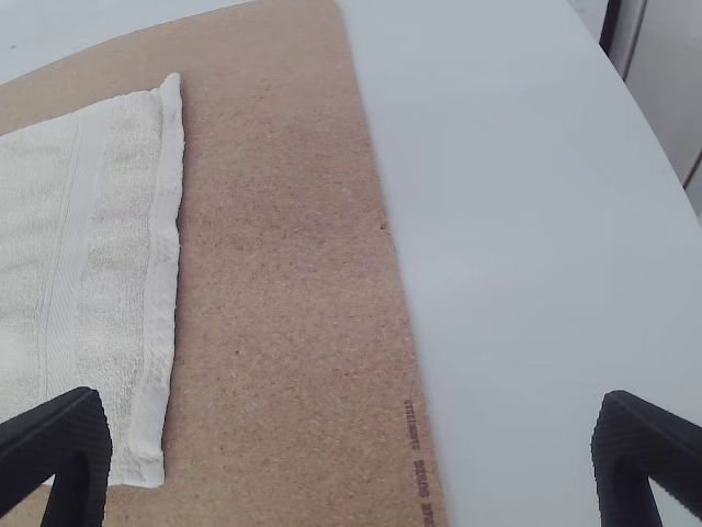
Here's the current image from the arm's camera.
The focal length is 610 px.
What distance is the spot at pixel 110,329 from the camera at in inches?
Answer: around 11.6 inches
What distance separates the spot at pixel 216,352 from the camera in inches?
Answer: around 11.4 inches
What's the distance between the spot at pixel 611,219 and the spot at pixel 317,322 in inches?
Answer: around 6.6 inches
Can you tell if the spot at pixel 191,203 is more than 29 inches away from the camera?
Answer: no
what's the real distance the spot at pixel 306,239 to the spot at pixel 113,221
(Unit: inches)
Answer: around 4.7 inches
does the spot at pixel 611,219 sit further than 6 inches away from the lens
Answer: yes
